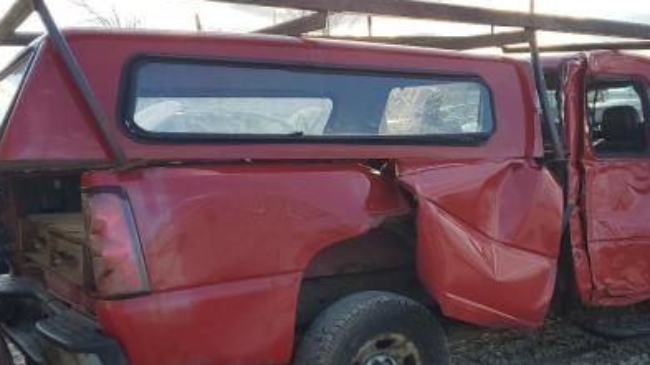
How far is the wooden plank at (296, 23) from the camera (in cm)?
401.6
